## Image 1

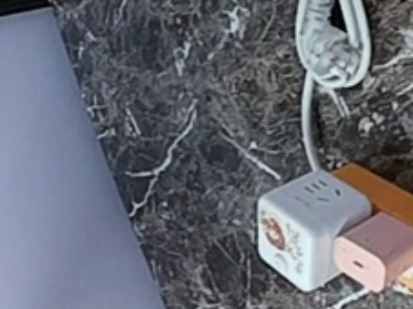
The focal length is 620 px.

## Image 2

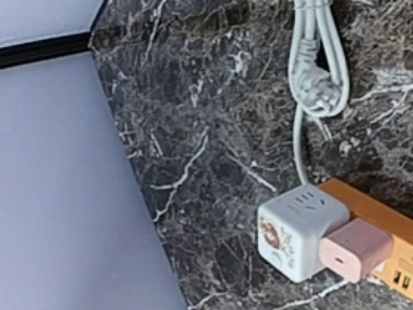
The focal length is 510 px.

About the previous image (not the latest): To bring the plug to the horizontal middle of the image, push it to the left.
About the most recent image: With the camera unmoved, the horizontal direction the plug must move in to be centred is left.
